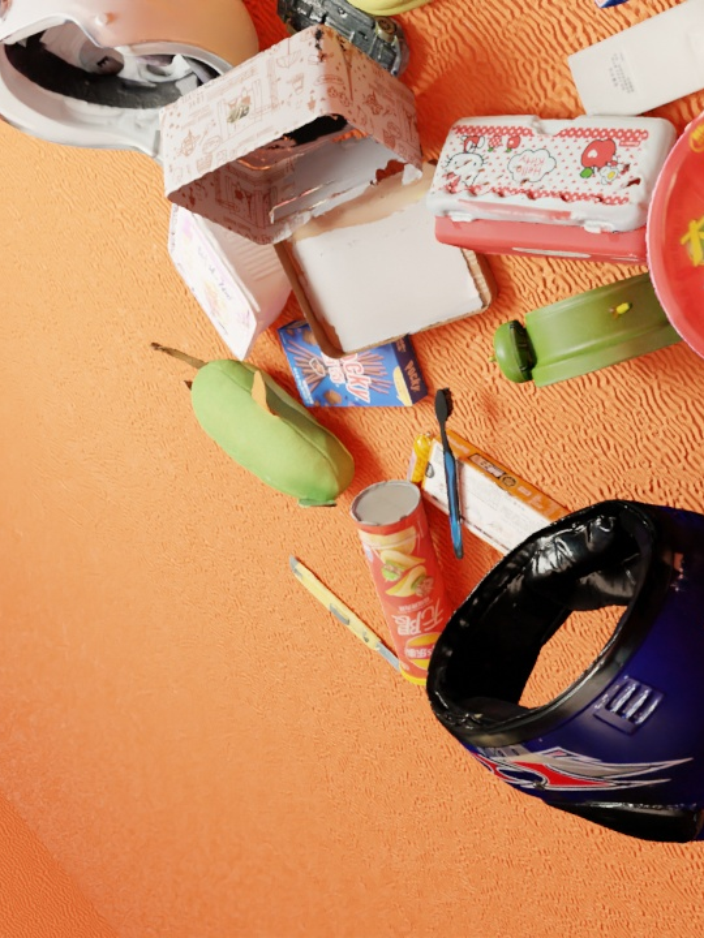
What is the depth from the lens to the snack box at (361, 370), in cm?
114.3
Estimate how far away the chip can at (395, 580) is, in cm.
119.3
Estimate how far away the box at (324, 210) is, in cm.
97.4
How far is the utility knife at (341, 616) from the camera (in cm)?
137.2
